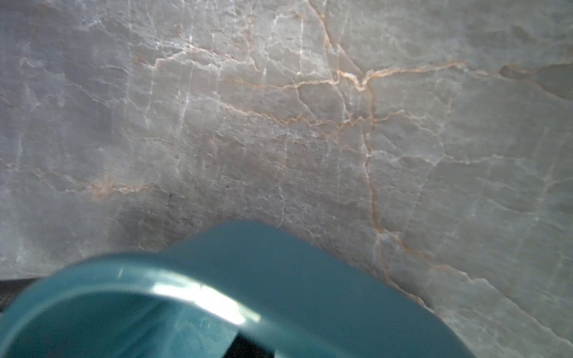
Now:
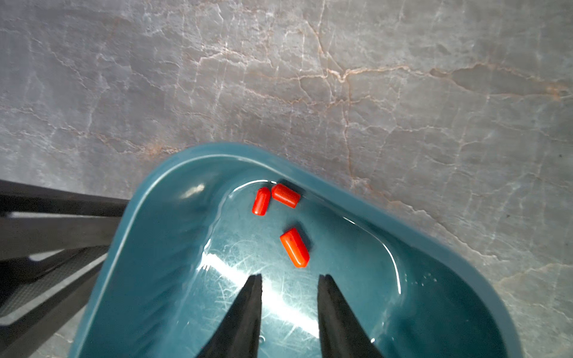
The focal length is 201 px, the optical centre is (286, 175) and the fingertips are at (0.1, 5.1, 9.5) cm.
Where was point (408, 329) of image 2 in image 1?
out of view
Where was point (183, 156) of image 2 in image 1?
[69, 281]
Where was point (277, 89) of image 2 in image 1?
[266, 103]
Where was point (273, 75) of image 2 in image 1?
[259, 83]
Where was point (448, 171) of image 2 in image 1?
[526, 223]
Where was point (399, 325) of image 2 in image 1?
out of view
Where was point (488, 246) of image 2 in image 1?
out of view
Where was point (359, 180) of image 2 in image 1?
[387, 234]
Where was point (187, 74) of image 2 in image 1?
[139, 83]
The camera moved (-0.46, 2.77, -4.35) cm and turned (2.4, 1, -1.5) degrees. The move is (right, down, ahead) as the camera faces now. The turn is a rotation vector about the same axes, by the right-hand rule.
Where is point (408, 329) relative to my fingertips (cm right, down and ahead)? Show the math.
Match in image 1: out of view, so can't triangulate
Depth ≈ 12.3 cm
Right of the camera ≈ 7.4 cm
Down from the camera ≈ 8.9 cm
From the fingertips = (right, down, depth) - fingertips = (7.4, 8.9, 12.3) - (0.1, 5.1, 9.5) = (7.3, 3.8, 2.8) cm
If I closed now, would that point be between the fingertips? no
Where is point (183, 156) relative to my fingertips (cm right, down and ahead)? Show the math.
Match in image 1: (69, 281)
Lens distortion: small
With the camera's turn undone = (69, 281) rotated by (-2.4, -1, 1.5) degrees = (53, 288)
Shift in y = 288 - 156 = 132 px
Pixels from centre = 288 - 175 = 113 px
Depth = (focal length × move down - pixels from centre × move ahead) / shift = (201 × 2.77 - 113 × (-4.35)) / 132 = (556.77 - (-491.55)) / 132 = 1048.32 / 132 = 7.9 cm
Right of the camera = (x - centre x) × depth / focal length = (183 - 286) × 7.9 / 201 = -4.0 cm
Down from the camera = (y - centre y) × depth / focal length = (156 - 175) × 7.9 / 201 = -0.7 cm
From the fingertips = (right, down, depth) - fingertips = (-4.0, -0.7, 7.9) - (0.1, 5.1, 9.5) = (-4.1, -5.8, -1.6) cm
If I closed now, would that point be between the fingertips? no
